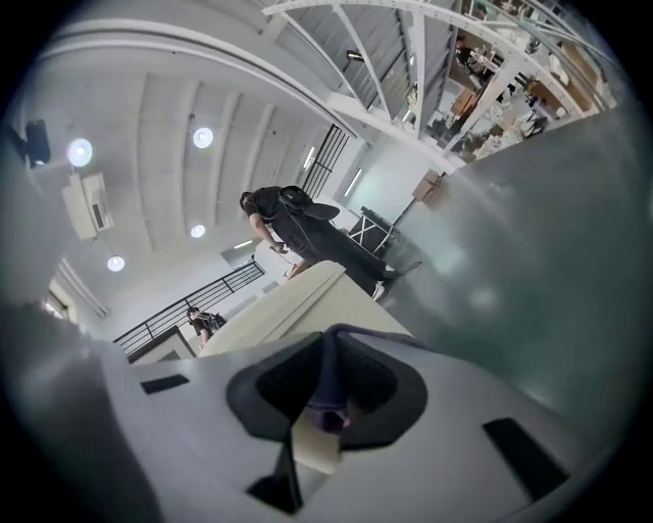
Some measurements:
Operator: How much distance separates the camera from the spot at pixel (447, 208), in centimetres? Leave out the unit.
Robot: 116.8
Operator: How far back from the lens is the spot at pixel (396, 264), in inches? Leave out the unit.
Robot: 62.3
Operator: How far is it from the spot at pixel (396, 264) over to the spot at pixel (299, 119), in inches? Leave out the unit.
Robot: 278.0
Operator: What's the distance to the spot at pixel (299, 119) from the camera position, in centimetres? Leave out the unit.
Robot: 511.8
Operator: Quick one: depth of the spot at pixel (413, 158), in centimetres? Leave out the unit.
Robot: 429.0
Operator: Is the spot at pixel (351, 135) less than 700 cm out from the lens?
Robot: Yes.
